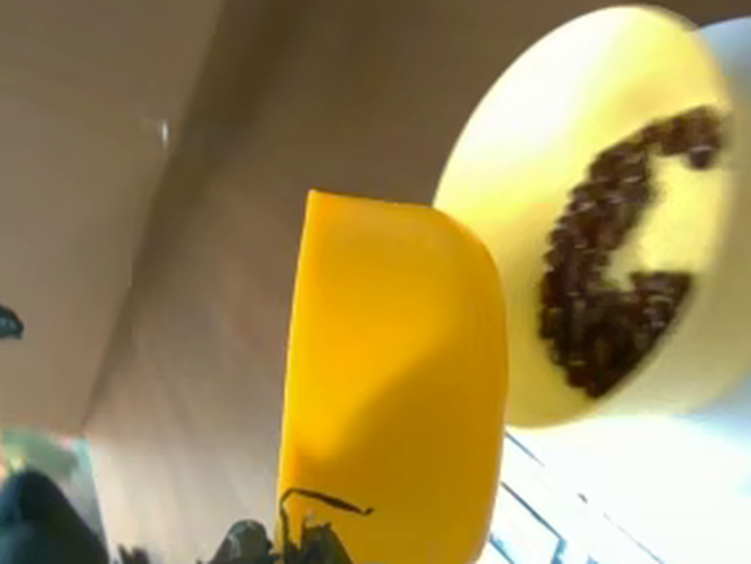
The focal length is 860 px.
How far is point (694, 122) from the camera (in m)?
0.25
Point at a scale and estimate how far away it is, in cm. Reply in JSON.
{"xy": [702, 531], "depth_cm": 23.9}
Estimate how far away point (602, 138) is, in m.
0.28
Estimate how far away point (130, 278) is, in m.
1.04
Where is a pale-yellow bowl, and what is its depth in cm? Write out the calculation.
Pixel: (620, 69)
Edges: (567, 24), (693, 409)
Size in pixels = sqrt((693 - 567)^2 + (409 - 24)^2) = 405 px
Physical size ≈ 11.4 cm
Depth = focal length * physical size / size in pixels = 860 * 11.4 / 405 = 24.2 cm
